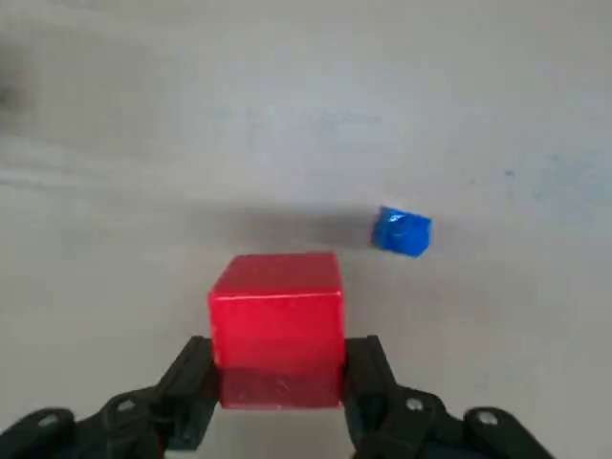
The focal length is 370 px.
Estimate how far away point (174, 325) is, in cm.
32.3
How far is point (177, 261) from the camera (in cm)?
31.3
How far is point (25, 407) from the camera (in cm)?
33.5
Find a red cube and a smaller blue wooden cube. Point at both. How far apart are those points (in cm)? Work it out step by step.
Red cube: pixel (258, 344), depth: about 12.2 cm
Smaller blue wooden cube: pixel (400, 231), depth: about 27.6 cm
Gap in the image plane: about 9.3 cm
Depth gap = 27.6 - 12.2 = 15.4 cm
Distance = sqrt(gap in the image plane^2 + depth gap^2) = sqrt(9.3^2 + 15.4^2) = 18.0 cm
